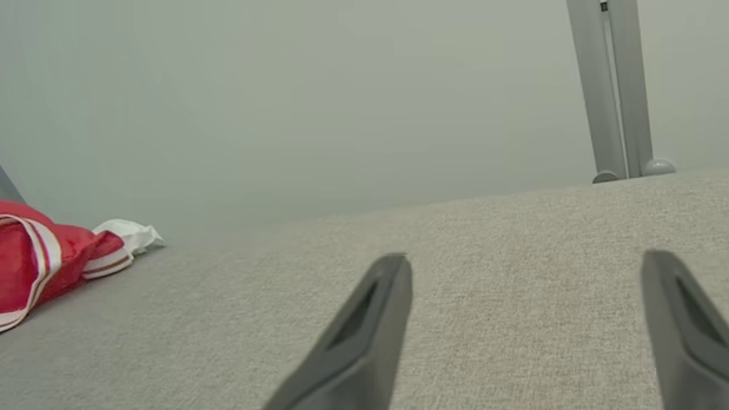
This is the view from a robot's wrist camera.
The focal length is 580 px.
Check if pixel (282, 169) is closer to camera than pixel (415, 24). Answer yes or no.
No.
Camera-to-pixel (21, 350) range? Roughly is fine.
Depth: 491 mm.
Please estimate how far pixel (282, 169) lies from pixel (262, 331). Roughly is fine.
About 541 mm, straight-line.
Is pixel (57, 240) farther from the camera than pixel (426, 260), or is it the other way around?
Farther: pixel (57, 240)
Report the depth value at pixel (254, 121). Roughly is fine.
877 mm or so.
